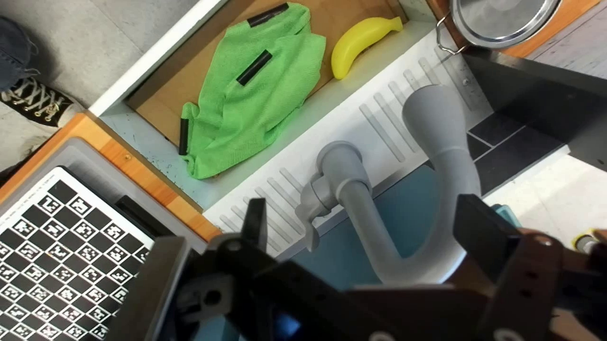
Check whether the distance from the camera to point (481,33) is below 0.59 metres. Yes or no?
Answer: Yes.
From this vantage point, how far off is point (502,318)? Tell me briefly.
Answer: About 0.074 metres from the camera.
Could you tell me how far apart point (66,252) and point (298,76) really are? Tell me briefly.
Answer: Roughly 0.305 metres.
